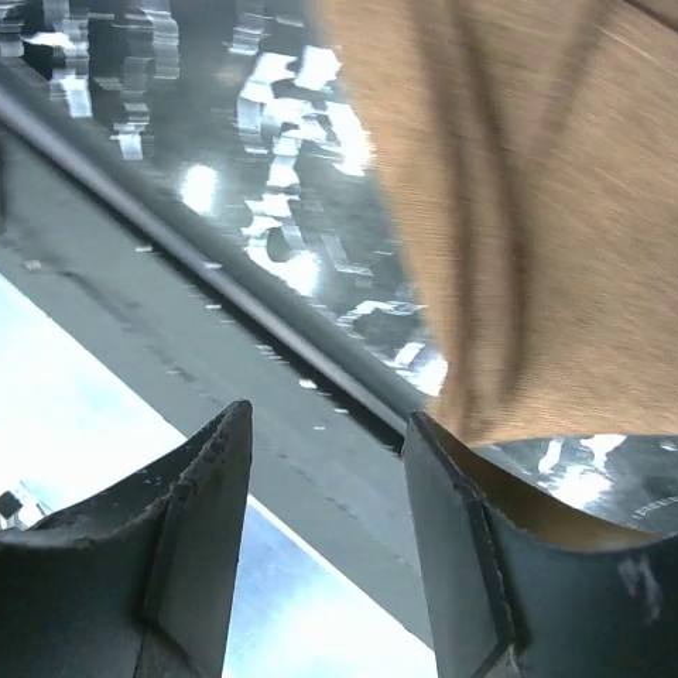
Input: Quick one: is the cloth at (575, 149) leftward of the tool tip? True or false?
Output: false
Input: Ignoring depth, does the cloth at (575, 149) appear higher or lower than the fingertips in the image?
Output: Higher.
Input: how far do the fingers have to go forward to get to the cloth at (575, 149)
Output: Approximately 62mm.
